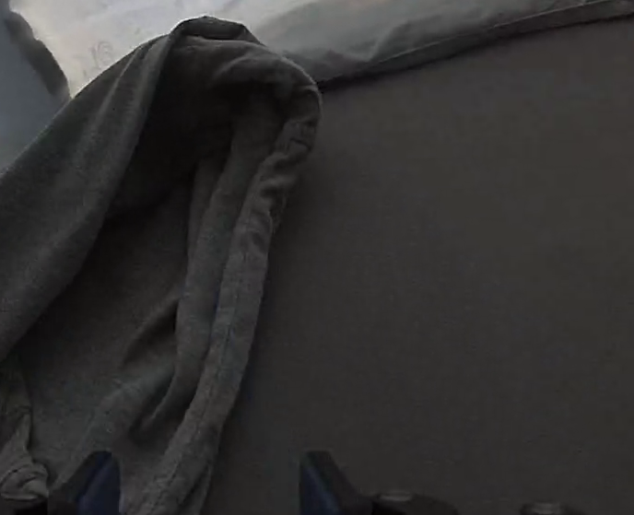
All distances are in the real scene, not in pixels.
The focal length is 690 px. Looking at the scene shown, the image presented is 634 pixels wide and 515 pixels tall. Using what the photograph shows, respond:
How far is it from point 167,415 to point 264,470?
0.040 meters

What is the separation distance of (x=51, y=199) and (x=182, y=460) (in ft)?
0.458

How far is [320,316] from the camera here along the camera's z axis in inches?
10.45

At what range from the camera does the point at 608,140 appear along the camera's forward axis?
11.38 inches

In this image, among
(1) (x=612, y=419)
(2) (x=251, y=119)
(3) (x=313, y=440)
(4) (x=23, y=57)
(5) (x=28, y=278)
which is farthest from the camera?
(4) (x=23, y=57)

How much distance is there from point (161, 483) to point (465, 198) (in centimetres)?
17.0

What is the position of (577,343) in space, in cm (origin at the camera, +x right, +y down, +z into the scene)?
(9.2, 2.9, 22.8)

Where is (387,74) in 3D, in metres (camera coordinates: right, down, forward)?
(0.040, -0.100, 0.365)

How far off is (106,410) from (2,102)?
0.233 metres

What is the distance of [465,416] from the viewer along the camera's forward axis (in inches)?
8.72

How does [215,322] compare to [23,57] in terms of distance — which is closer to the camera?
[215,322]

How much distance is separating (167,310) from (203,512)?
0.278 ft

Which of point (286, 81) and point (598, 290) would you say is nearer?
point (598, 290)

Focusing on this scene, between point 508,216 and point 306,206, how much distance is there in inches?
3.57

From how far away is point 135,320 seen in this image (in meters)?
0.280

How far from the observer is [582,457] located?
0.200 metres

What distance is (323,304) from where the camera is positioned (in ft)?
0.883

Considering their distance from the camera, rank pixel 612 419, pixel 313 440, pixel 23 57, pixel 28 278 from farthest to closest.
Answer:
pixel 23 57, pixel 28 278, pixel 313 440, pixel 612 419

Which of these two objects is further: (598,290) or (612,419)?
(598,290)

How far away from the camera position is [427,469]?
21.2cm

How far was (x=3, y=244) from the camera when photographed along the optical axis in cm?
28.3

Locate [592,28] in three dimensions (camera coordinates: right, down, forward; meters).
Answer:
(0.157, -0.128, 0.348)

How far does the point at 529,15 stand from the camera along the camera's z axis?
0.354 m
